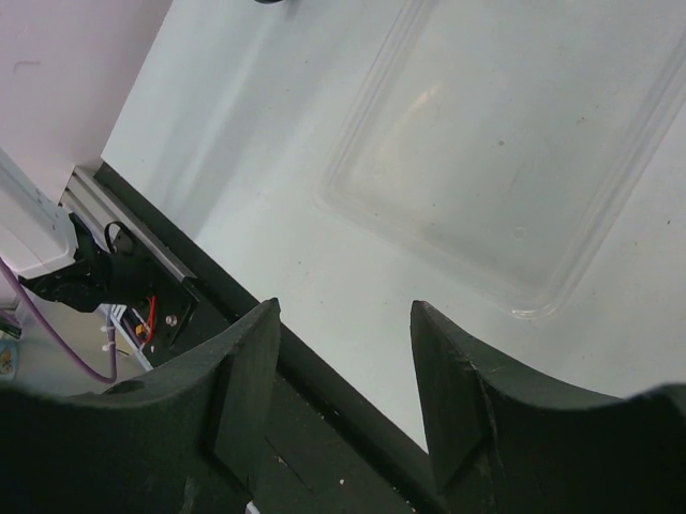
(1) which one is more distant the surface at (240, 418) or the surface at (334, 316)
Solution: surface at (334, 316)
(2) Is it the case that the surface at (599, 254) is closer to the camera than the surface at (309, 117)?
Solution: Yes.
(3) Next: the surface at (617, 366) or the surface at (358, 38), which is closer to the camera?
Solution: surface at (617, 366)
